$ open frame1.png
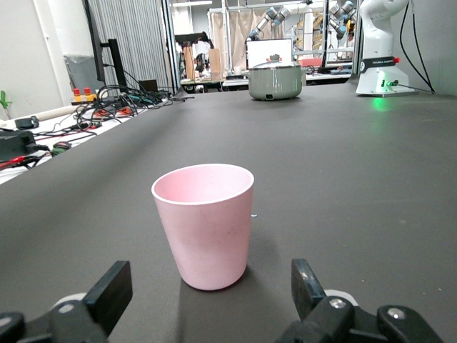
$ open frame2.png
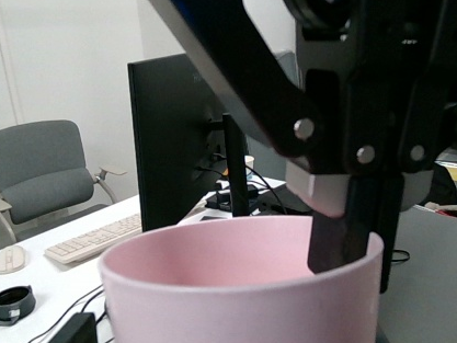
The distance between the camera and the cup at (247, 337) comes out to 9.1 cm.
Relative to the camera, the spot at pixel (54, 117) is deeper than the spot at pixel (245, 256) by 213.7 cm.
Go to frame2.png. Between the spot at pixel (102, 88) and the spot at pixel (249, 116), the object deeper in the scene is the spot at pixel (102, 88).
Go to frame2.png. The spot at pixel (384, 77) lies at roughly 12.1 cm from the camera.
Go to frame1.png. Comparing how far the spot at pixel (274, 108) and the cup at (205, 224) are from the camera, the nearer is the cup at (205, 224).
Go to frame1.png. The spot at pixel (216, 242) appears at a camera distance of 19.1 cm.
